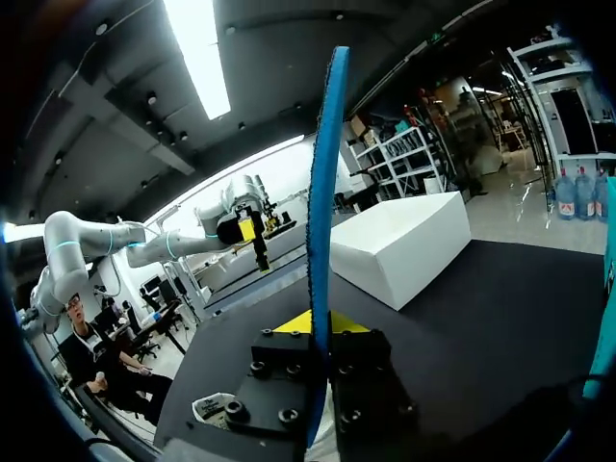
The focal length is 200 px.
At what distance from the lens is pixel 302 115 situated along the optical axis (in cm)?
449.3

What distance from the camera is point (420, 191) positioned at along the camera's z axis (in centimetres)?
385.5

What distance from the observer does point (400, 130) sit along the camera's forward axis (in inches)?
115.12

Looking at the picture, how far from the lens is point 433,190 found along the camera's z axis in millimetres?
3005

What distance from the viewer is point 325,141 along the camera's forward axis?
0.07m

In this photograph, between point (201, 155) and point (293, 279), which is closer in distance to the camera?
point (293, 279)

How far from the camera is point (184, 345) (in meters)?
2.46

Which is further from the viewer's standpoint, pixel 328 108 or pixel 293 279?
pixel 293 279

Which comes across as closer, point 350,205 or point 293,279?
point 293,279

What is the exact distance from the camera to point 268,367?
0.220 feet

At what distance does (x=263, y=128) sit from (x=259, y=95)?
117.6 cm

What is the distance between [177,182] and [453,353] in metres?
5.46

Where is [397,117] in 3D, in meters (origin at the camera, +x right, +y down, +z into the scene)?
(1.230, -1.964, 2.761)

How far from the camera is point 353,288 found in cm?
55.1

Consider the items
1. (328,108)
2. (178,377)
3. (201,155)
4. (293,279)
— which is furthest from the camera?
(201,155)

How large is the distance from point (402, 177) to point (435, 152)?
123.7 cm

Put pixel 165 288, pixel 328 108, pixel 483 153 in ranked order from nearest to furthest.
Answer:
pixel 328 108 → pixel 165 288 → pixel 483 153

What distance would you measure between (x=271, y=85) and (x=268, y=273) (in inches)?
143.36

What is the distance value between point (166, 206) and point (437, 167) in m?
5.80

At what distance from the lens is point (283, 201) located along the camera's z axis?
3.83 meters

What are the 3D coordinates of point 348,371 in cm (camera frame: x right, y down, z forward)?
(1.0, 5.2, 6.5)

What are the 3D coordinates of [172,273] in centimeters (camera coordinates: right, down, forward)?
(-150.7, 37.2, 160.7)

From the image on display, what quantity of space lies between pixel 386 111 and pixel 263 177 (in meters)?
3.05
